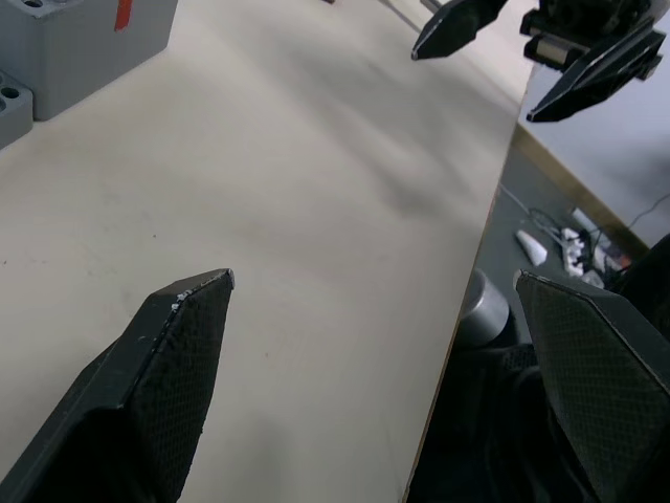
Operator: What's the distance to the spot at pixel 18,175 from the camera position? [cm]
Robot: 12.6
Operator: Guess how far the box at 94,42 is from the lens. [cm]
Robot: 14.0
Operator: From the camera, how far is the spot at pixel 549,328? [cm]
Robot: 8.6
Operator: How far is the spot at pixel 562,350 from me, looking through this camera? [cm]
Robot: 8.0
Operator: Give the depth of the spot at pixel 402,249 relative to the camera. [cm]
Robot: 19.9
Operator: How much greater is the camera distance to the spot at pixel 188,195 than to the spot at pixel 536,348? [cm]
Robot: 6.1
